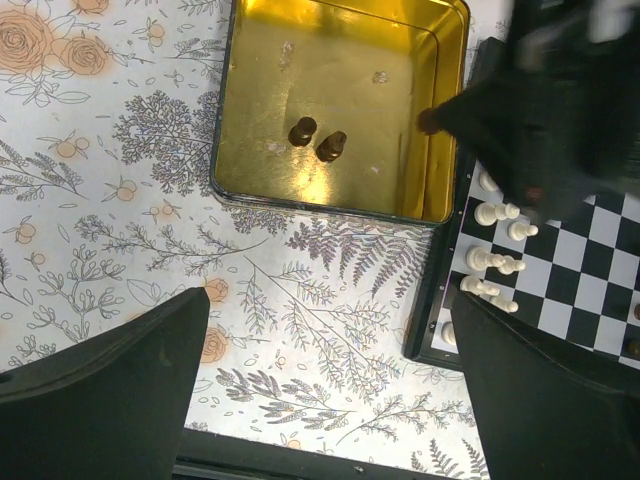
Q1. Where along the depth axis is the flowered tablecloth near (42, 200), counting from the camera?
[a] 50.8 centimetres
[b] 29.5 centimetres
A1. [b] 29.5 centimetres

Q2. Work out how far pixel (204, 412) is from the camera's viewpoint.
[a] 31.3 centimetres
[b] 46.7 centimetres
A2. [a] 31.3 centimetres

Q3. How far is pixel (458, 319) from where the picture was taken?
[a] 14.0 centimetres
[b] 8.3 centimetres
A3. [a] 14.0 centimetres

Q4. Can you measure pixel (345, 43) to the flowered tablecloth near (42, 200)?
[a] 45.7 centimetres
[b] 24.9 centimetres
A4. [b] 24.9 centimetres

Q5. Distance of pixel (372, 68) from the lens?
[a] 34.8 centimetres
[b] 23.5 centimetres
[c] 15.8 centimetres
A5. [a] 34.8 centimetres

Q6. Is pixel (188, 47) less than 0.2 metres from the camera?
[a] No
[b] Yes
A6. [a] No

